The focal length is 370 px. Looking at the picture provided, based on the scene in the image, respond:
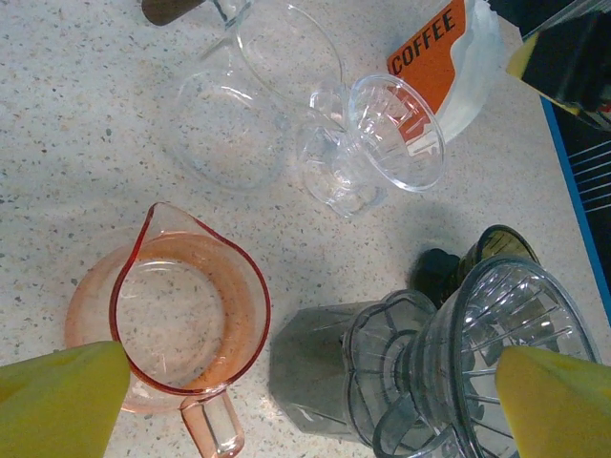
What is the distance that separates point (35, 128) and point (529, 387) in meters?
0.287

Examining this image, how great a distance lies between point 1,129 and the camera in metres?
0.224

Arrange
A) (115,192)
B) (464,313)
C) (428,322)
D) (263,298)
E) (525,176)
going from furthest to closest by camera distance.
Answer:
(525,176)
(115,192)
(263,298)
(428,322)
(464,313)

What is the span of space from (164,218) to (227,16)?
0.447ft

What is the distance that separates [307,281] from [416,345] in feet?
0.501

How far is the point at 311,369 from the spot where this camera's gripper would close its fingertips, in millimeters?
148

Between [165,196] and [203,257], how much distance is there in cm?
5.2

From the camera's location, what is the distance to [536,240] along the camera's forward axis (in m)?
0.533

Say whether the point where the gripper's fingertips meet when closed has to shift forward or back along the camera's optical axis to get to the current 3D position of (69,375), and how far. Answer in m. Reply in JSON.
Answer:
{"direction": "back", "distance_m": 0.020}

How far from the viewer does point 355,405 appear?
0.191 metres

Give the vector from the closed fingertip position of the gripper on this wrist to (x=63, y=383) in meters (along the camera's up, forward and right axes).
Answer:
(0.004, -0.022, -0.048)

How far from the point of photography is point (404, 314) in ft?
0.716

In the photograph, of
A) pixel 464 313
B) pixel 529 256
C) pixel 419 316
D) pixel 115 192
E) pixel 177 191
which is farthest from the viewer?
pixel 529 256

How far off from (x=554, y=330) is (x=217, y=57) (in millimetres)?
319

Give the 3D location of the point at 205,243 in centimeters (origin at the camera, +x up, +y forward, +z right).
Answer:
(-0.9, 20.6, -5.5)

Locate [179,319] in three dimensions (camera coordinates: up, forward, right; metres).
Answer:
(-0.061, 0.248, -0.084)

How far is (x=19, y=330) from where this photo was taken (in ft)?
0.663

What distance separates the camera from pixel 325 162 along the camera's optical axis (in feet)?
1.171

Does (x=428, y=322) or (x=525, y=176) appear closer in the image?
(x=428, y=322)

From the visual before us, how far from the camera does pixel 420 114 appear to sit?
0.330m

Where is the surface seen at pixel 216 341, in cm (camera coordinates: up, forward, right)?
(-7.8, 25.6, -6.2)

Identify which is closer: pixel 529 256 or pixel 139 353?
pixel 139 353

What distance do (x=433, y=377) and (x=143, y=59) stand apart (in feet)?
0.972

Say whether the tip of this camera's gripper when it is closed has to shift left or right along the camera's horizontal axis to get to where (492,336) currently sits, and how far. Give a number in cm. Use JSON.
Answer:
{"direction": "right", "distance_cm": 8.8}

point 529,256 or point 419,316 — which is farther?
point 529,256

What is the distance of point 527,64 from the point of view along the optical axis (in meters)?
0.286

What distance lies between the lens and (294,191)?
0.329 m
